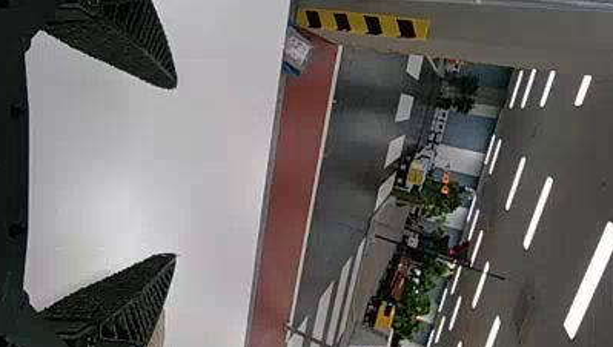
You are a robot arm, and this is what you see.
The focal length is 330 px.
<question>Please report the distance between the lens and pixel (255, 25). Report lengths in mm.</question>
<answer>411</answer>
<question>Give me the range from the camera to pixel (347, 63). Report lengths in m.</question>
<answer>3.337</answer>
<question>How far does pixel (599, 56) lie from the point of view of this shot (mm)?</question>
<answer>1581</answer>
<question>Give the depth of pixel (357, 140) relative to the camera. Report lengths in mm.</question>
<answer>4390</answer>
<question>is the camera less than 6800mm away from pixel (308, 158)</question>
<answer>yes</answer>
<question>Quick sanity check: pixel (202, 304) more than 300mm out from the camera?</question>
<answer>yes</answer>
